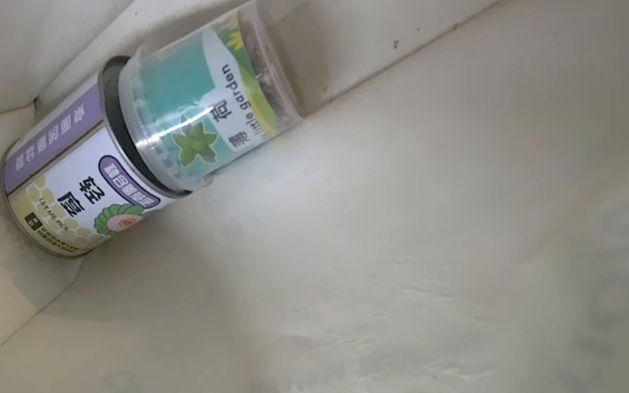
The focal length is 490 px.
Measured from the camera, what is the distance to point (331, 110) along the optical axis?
239 mm

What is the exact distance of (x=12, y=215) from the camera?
0.770 feet

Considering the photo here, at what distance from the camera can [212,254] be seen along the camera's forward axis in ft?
0.795

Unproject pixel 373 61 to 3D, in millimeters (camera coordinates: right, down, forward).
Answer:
(21, -53, 234)

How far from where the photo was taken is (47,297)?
24.0 centimetres

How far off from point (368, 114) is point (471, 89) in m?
0.038

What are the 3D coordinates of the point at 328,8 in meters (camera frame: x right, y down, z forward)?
(0.003, -0.078, 0.241)

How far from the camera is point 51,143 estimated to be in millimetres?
223

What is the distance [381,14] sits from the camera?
23.3 cm

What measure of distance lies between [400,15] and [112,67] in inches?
4.95

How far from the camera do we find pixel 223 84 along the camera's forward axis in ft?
0.675

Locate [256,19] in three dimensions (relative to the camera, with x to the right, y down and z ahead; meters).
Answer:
(-0.026, -0.068, 0.213)

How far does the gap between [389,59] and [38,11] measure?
165 millimetres

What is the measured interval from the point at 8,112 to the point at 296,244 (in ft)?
0.600

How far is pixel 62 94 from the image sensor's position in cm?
27.3

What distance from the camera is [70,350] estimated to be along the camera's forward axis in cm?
20.7

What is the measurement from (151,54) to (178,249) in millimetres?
93
